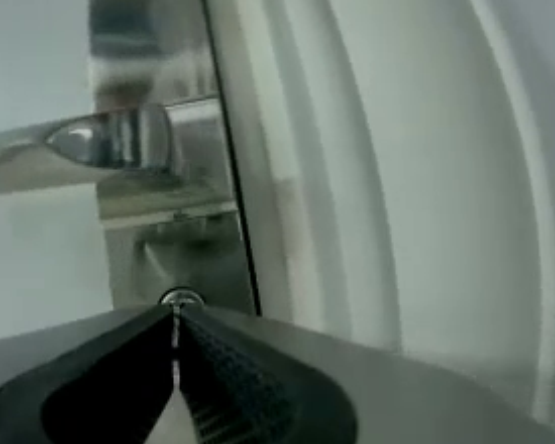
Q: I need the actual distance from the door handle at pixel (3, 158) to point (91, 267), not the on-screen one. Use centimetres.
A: 8.0cm.
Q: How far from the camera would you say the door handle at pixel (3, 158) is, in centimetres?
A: 6.6cm.
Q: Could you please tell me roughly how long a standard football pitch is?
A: A standard football pitch is usually about 100 to 110 metres long.
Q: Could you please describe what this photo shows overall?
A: This is a close-up view of part of a door, with a shiny metal lever handle on a metal plate at the left. Pale, curved-looking trim or frame runs down the right side. Dark gripper fingers reach in from the bottom of the picture.
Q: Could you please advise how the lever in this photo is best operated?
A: Press the free end of the lever down gently and steadily, without forcing it, before moving the door.
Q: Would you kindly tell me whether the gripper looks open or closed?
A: Closed, or very nearly so.
